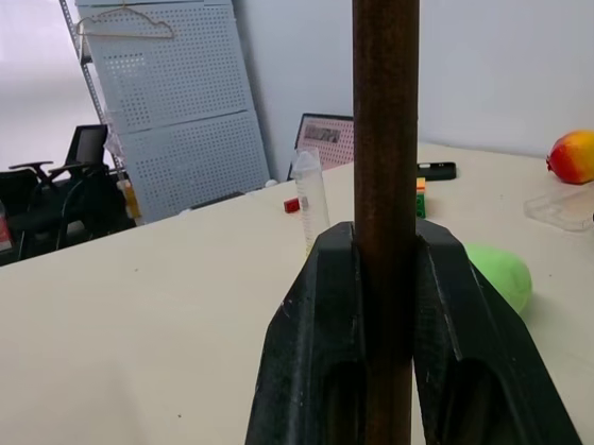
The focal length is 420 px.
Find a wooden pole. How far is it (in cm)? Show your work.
Position in the image: (385, 100)
Edges: (354, 195), (414, 195)
Apparent span = 414 - 354 = 60 px
Real span ≈ 1.1 cm
Depth = focal length · real span / apparent span = 420 · 1.1 / 60 = 7.7 cm
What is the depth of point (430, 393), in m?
0.066
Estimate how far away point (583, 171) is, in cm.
54.6
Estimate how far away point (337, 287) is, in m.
0.070
